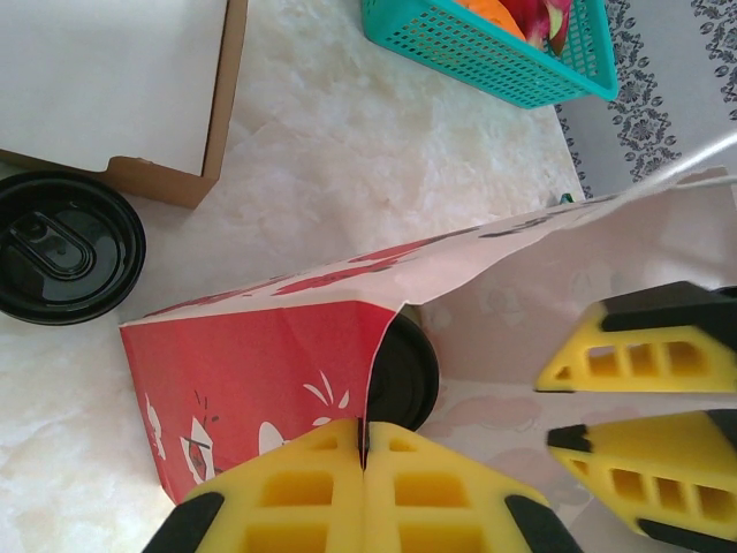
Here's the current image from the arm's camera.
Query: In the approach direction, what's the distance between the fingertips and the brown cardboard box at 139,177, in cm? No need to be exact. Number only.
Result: 21
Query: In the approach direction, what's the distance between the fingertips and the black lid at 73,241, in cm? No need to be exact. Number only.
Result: 18
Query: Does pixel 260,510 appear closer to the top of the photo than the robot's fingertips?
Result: no
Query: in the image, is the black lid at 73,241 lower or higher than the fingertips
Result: higher
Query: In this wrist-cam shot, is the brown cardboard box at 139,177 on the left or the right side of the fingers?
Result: left
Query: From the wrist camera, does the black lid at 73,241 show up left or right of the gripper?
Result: left
